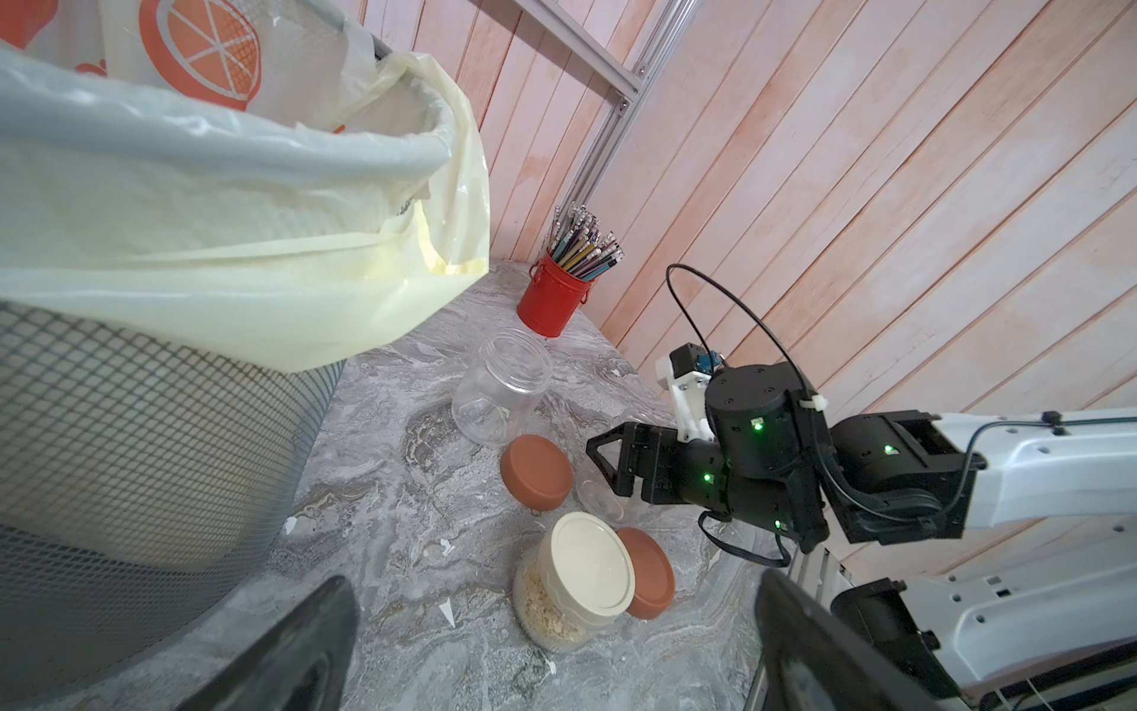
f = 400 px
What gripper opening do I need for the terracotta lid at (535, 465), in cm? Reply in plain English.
The terracotta lid at (535, 465) is roughly 7.9 centimeters across.
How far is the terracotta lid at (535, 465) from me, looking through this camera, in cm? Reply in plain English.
From where the picture was taken, the terracotta lid at (535, 465) is about 43.0 centimeters away.
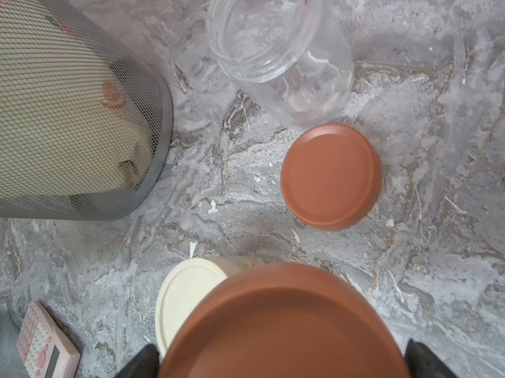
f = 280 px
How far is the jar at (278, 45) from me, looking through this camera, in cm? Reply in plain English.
From where the picture was taken, the jar at (278, 45) is about 18.0 centimeters away.
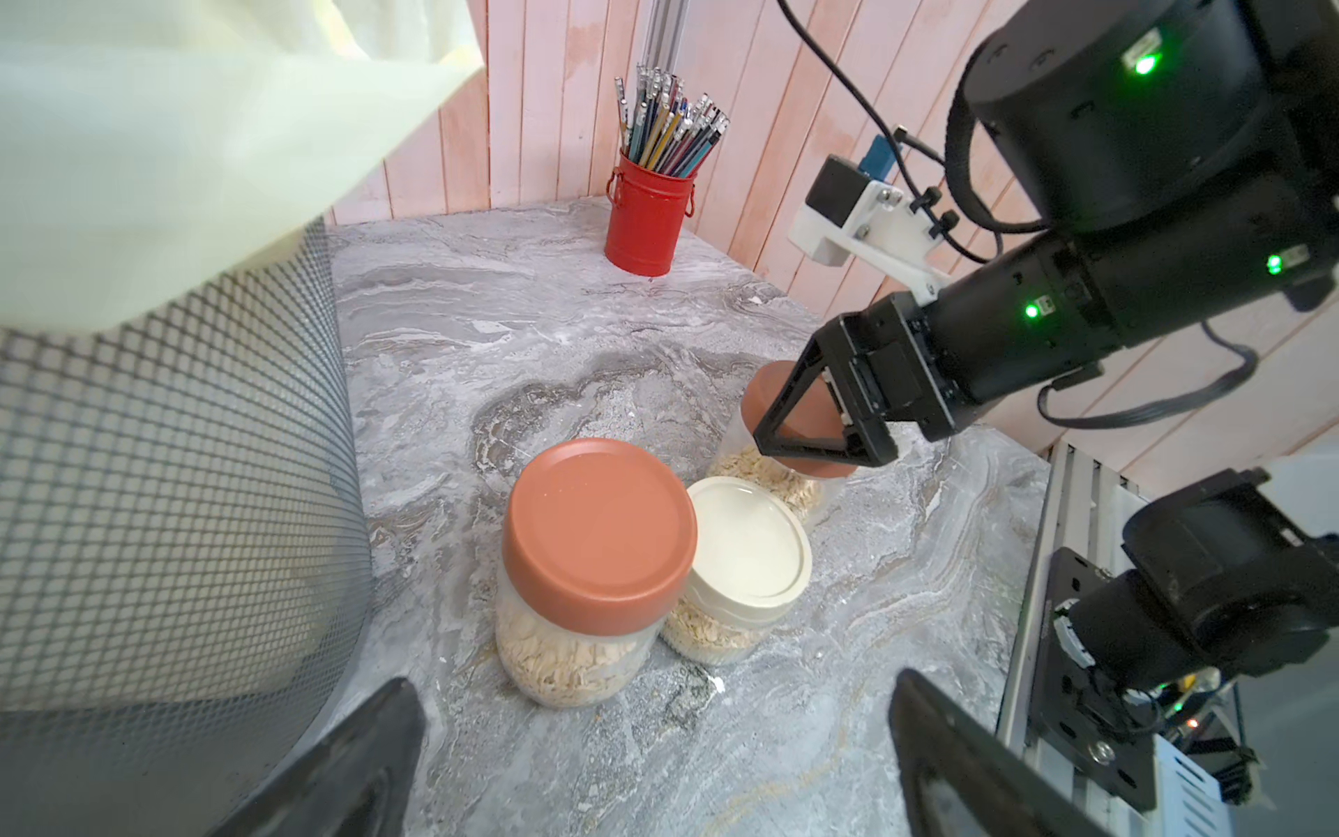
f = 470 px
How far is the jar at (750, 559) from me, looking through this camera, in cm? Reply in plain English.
From where the picture was taken, the jar at (750, 559) is about 24.4 centimeters away.
